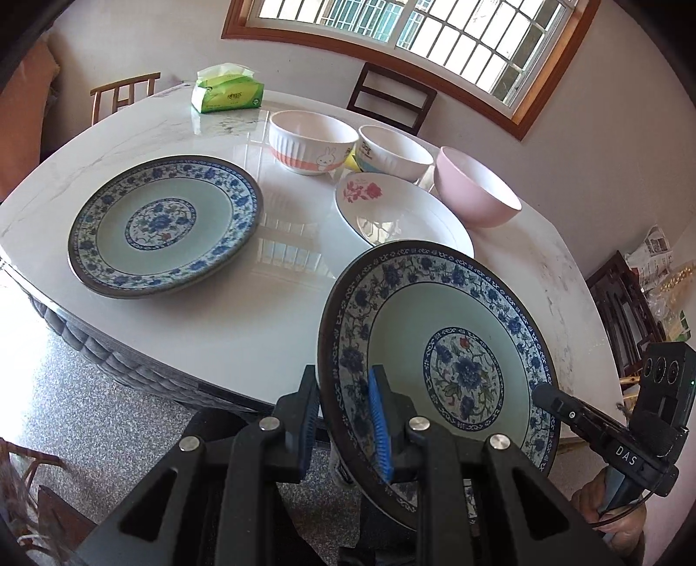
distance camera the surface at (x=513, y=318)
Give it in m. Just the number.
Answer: 0.203
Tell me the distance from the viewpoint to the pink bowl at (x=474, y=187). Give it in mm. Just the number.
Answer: 279
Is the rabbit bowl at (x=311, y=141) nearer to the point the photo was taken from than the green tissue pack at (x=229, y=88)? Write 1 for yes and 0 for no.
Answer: 1
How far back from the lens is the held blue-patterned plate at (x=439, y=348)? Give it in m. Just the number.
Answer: 0.179
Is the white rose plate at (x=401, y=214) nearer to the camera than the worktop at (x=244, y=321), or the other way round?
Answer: worktop
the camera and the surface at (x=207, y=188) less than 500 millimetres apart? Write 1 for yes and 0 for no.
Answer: 1
